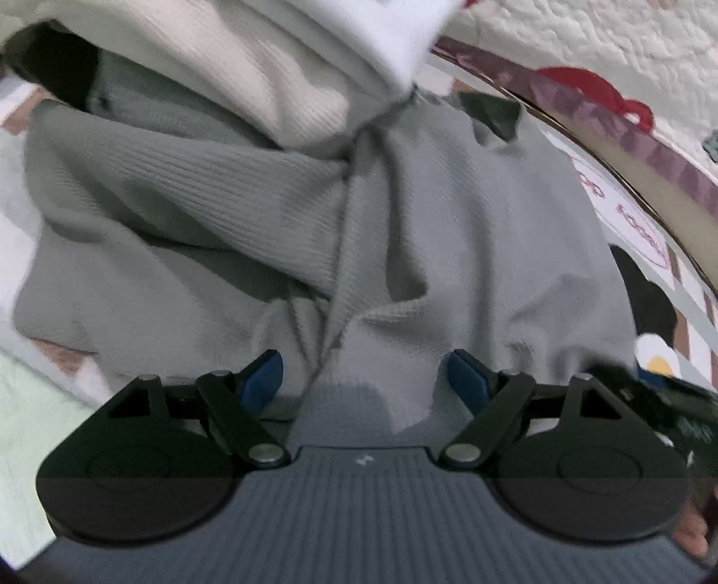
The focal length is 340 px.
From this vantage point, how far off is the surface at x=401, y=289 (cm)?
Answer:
14.7 centimetres
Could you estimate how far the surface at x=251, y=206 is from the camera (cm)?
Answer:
13.6 centimetres
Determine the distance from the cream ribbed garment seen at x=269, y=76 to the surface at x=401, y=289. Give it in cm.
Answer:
11.2 centimetres
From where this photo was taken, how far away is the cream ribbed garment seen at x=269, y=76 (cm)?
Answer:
12.4 centimetres
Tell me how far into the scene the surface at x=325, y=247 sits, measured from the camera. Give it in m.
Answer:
0.151 metres
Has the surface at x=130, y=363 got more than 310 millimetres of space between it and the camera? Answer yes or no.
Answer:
no
